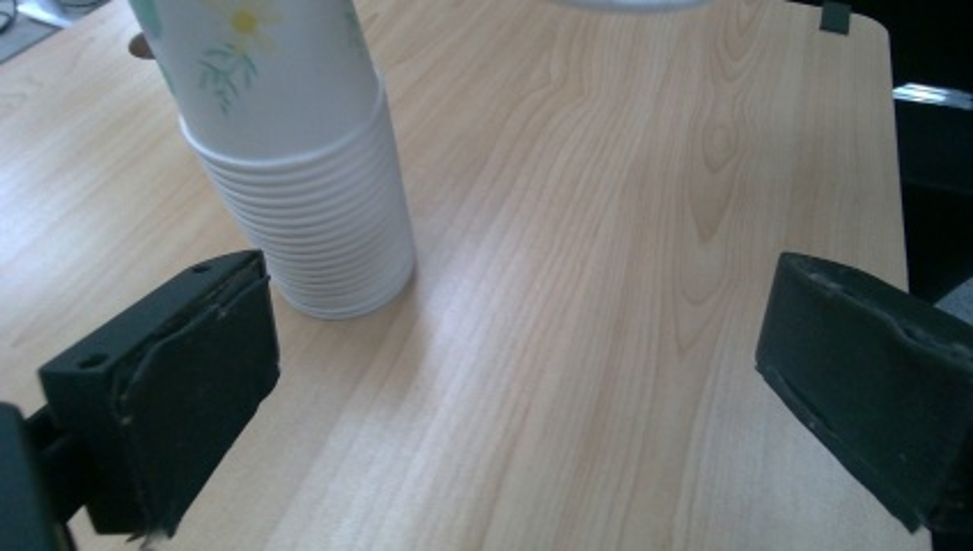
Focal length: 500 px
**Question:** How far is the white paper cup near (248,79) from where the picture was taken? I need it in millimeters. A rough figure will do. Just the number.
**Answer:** 140

